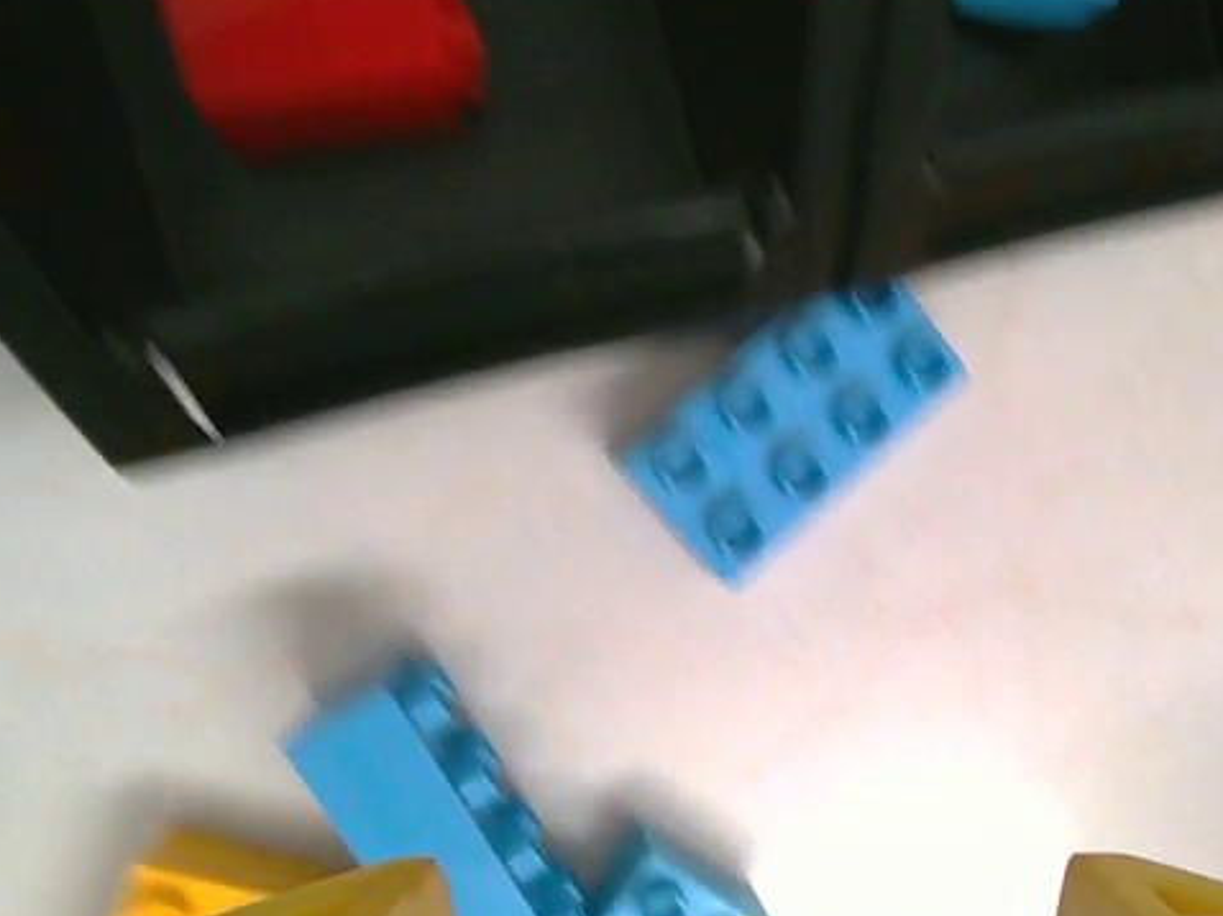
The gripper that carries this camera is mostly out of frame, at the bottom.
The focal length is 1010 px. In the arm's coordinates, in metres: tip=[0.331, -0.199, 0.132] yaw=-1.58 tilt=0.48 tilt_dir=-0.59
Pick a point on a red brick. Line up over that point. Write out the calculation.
Red brick: pixel (303, 26)
Going straight down, the gripper lands at: (599, 683)
Offset right in the image ≈ -0.047 m
Offset up in the image ≈ 0.111 m
Image right, in the arm's axes = (cos(yaw), sin(yaw)) = (cos(-1.58), sin(-1.58)) = (-0.009, -1.000)
Image up, in the arm's axes = (-sin(yaw), cos(yaw)) = (1.000, -0.009)
Move = offset right × image right + offset up × image up = -0.047 × (-0.009, -1.000) + 0.111 × (1.000, -0.009) = (0.111, 0.046) m
Target = tip + move = (0.331, -0.199) + (0.111, 0.046) = (0.442, -0.153) m
Length of the move = √(0.111² + 0.046²) = 0.120 m
Lined up already (within 0.02 m)? 0.120 ≥ 0.02, so no
